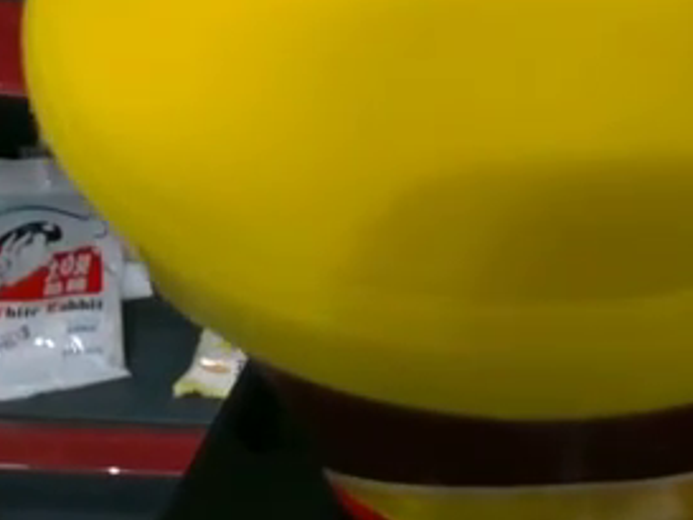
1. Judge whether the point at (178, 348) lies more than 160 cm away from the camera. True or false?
False
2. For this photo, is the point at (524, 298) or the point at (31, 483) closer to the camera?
The point at (524, 298)
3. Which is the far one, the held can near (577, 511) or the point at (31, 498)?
The point at (31, 498)
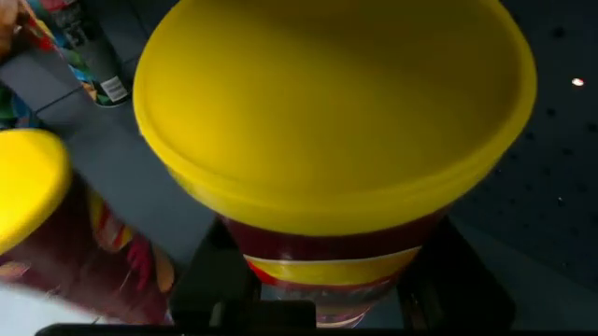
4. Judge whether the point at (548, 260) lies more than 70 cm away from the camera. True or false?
False
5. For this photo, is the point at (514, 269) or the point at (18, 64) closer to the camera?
The point at (514, 269)
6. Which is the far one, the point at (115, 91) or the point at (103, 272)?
The point at (115, 91)
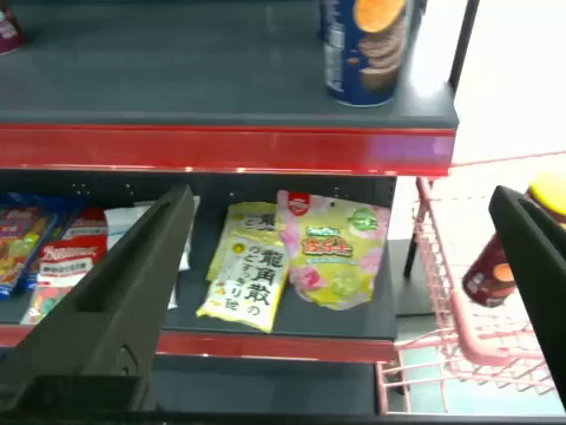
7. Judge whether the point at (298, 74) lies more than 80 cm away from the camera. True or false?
False
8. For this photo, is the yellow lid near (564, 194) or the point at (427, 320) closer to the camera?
The yellow lid near (564, 194)
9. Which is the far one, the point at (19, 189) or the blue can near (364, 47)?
The point at (19, 189)
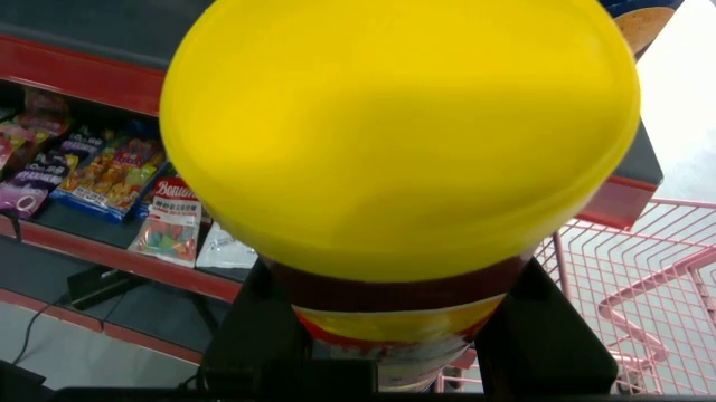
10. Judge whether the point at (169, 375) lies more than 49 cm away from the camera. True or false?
True
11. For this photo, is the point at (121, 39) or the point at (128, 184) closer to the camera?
The point at (121, 39)
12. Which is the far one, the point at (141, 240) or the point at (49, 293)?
The point at (49, 293)
